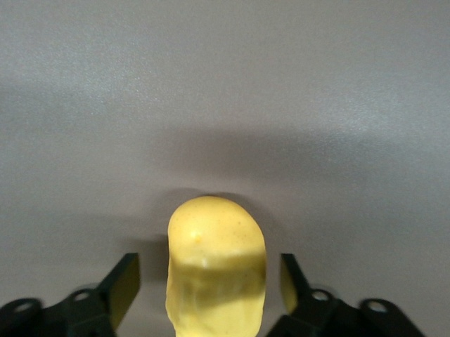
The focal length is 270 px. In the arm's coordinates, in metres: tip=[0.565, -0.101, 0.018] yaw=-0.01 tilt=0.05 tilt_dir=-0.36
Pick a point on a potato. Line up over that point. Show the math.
Potato: pixel (216, 270)
Where the gripper would land: (210, 274)
Gap right in the picture ≈ 0.004 m
Gap up in the picture ≈ 0.019 m
Picture right, in the arm's axes = (cos(yaw), sin(yaw)) = (cos(-0.01), sin(-0.01)) = (1.000, -0.010)
Picture up, in the arm's axes = (-sin(yaw), cos(yaw)) = (0.010, 1.000)
Move = gap right · picture right + gap up · picture up = 0.004 · (1.000, -0.010) + 0.019 · (0.010, 1.000) = (0.004, 0.019) m
Target = tip + move = (0.565, -0.101) + (0.004, 0.019) = (0.569, -0.082) m
Length of the move = √(0.004² + 0.019²) = 0.019 m
Lined up already (within 0.02 m)? 0.019 < 0.02, so yes
